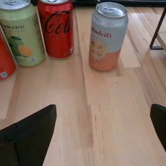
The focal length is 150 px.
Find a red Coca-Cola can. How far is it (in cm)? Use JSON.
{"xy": [55, 27], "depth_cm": 27.7}
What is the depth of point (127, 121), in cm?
25.8
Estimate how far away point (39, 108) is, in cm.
26.2
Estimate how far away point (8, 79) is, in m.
0.297
